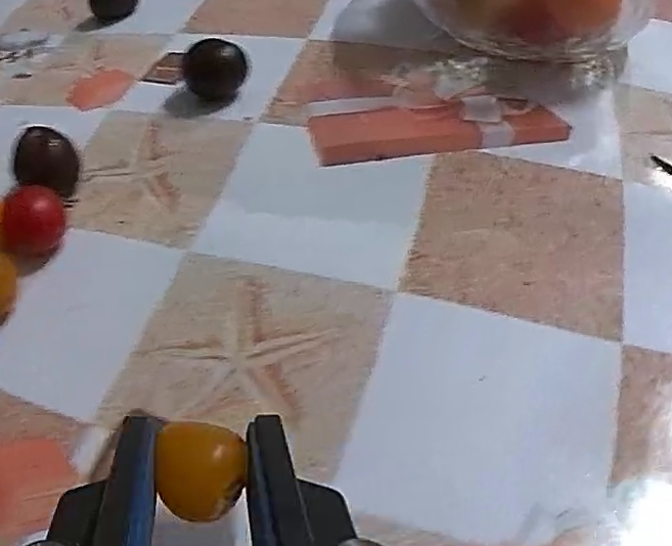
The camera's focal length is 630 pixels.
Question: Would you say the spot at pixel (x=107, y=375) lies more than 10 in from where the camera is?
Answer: no

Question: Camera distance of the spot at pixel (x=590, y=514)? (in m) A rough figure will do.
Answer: 0.13 m

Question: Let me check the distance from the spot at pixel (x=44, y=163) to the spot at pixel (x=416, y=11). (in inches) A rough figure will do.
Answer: 7 in

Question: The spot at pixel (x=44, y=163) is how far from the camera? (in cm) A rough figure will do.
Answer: 20 cm

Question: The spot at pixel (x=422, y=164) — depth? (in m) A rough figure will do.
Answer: 0.21 m

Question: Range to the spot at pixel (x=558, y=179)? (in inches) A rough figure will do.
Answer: 8 in

